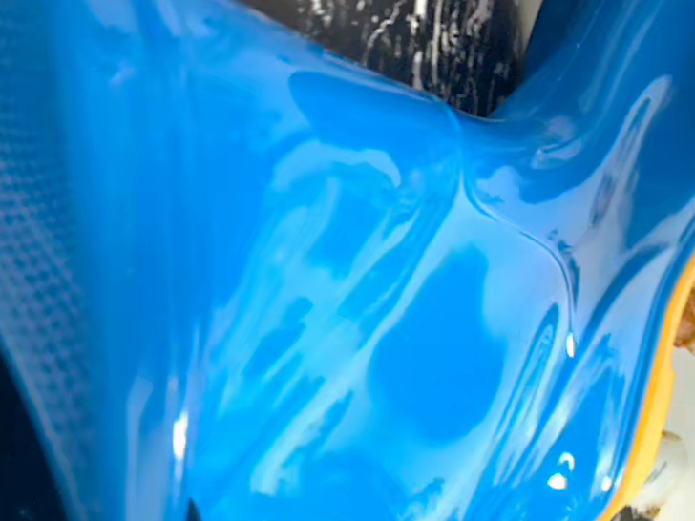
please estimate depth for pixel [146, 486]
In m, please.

0.069 metres.

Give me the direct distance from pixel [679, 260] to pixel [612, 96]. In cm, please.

4.9 centimetres.

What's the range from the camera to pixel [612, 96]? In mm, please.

225 millimetres.

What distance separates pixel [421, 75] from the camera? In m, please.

0.213 metres.

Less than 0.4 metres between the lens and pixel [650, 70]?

Yes.

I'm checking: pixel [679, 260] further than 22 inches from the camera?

No.

